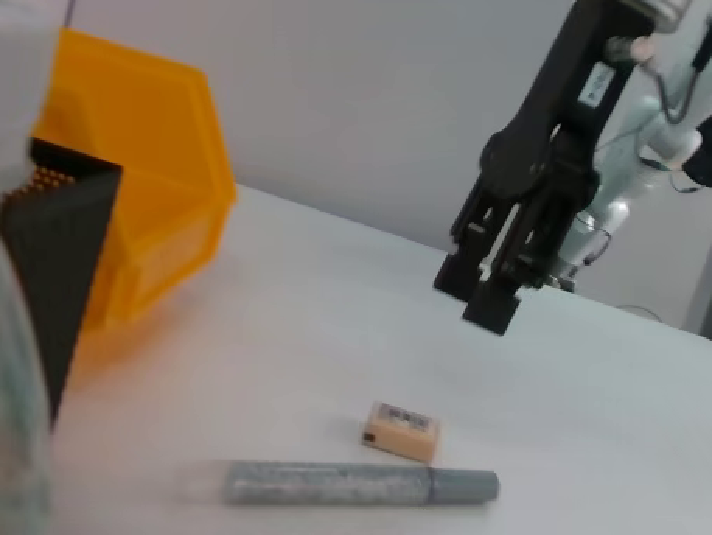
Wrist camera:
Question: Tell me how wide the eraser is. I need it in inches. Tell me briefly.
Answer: Best guess: 0.8 inches.

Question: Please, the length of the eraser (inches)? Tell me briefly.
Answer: It comes to about 1.3 inches.

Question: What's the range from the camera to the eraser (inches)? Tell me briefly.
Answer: 16.1 inches or so.

